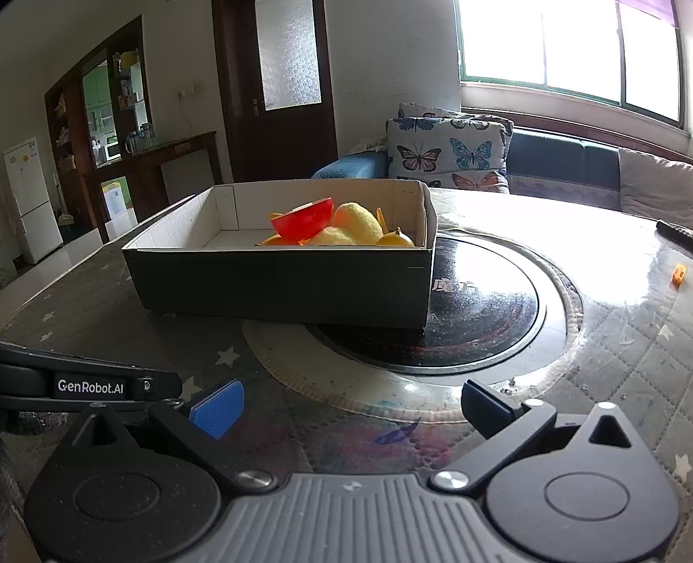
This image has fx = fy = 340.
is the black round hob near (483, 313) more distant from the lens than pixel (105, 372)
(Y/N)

Y.

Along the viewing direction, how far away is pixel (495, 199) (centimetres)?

53.7 centimetres.

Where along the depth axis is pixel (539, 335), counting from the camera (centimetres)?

23.8 centimetres.

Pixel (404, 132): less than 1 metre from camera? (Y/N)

N.

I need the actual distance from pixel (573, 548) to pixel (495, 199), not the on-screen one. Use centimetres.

58.6 centimetres.

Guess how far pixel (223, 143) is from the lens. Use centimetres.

228.5 centimetres.

